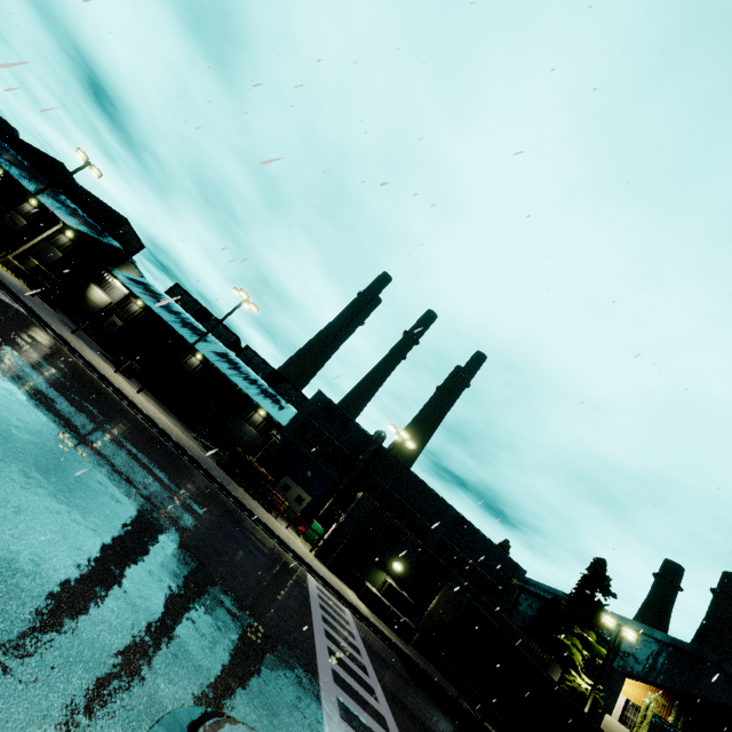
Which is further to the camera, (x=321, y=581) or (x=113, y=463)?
(x=321, y=581)

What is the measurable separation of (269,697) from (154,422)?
16853 millimetres

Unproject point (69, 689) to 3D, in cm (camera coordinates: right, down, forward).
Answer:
(-292, 317, 360)

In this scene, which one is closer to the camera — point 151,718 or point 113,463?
point 151,718

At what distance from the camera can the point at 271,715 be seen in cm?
580

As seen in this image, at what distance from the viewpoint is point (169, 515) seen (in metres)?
10.1

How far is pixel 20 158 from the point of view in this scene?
37.2 m

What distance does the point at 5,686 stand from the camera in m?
3.17

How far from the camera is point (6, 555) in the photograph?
4422mm

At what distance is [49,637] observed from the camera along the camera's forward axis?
3.92 meters

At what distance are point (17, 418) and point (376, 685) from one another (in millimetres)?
12290

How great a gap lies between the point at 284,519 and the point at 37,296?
26.4 m

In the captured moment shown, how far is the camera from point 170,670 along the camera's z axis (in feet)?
16.1

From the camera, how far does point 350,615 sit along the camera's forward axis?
1753cm

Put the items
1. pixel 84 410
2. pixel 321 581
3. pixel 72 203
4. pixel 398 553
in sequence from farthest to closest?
pixel 72 203 → pixel 398 553 → pixel 321 581 → pixel 84 410

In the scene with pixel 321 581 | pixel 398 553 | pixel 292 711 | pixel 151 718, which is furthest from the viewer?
pixel 398 553

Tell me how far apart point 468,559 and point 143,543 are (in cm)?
3168

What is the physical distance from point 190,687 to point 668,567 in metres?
68.0

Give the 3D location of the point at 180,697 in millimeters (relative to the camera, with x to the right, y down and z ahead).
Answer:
(-2353, 4191, 4633)

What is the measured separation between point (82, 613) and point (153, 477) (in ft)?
26.7

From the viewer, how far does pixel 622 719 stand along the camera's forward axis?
22.7 meters

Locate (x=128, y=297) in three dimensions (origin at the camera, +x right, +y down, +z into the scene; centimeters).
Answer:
(-2685, -770, 4141)

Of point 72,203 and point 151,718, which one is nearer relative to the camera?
point 151,718
